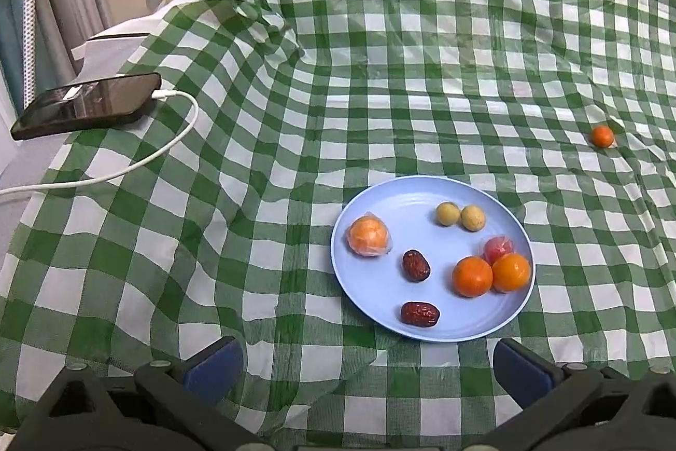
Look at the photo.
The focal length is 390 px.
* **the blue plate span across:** 19.5 centimeters
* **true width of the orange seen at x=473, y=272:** 3.7 centimeters
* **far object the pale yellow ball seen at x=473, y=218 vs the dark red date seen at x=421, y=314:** the pale yellow ball
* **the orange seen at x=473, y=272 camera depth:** 33.3 centimeters
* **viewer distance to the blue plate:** 35.2 centimeters
